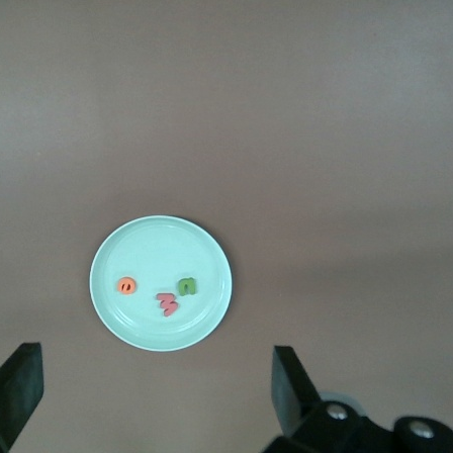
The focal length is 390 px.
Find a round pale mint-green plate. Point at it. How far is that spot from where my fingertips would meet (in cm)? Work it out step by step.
Where the fingertips would meet: pixel (160, 354), depth ≈ 16.4 cm
Round pale mint-green plate: pixel (158, 251), depth ≈ 55.8 cm
Ahead = object depth − fingertip depth = 55.8 − 16.4 = 39.4 cm
Right of the fingertips ≈ -2.9 cm
Down from the fingertips ≈ -0.4 cm
Distance = √(ahead² + right² + down²) = √(39.4² + (-2.9)² + (-0.4)²) = 39.5 cm
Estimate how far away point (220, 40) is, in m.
0.515
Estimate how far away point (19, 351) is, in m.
0.139
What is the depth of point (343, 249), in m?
0.552
